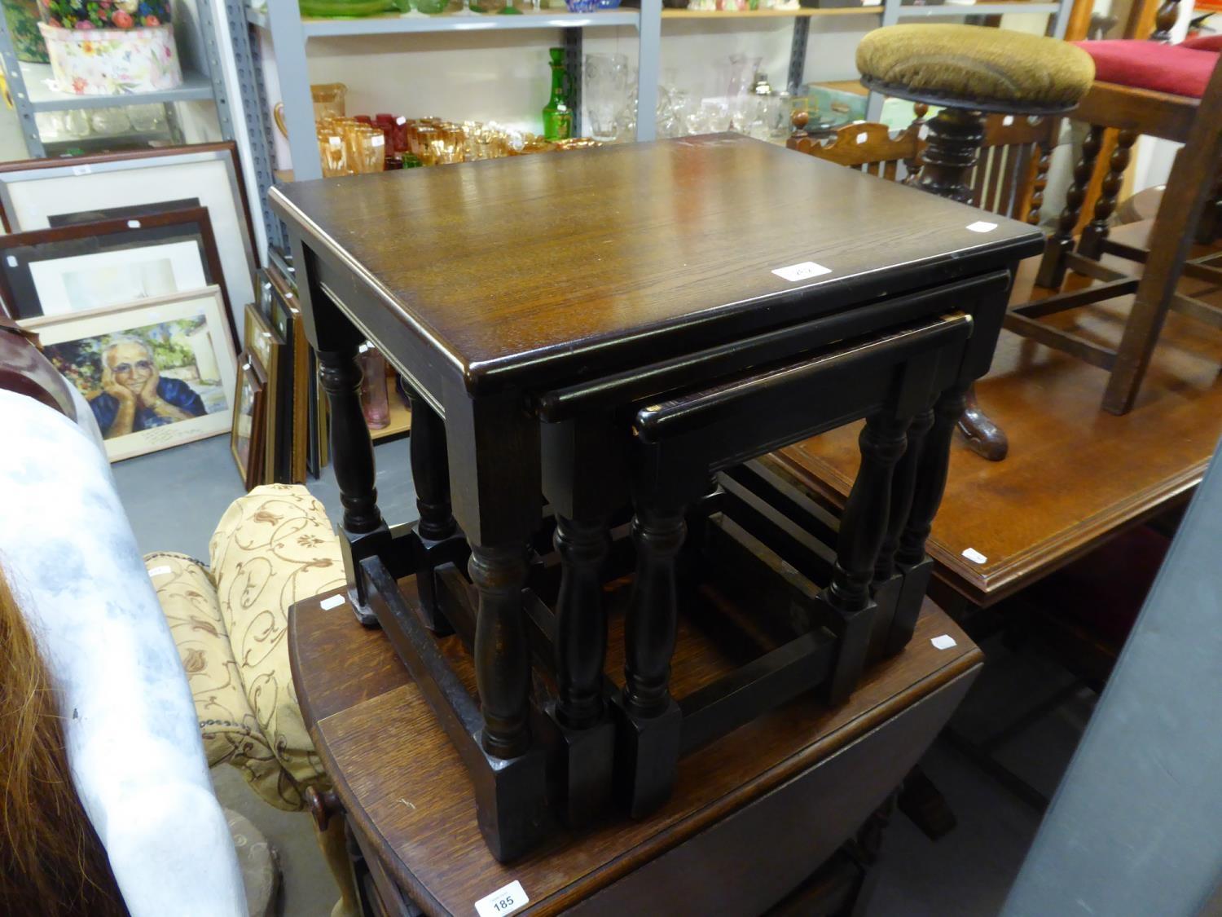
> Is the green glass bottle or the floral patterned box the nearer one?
The floral patterned box.
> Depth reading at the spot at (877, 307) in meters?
Roughly 0.95 m.
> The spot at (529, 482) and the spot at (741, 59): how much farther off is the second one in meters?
Roughly 1.91 m.
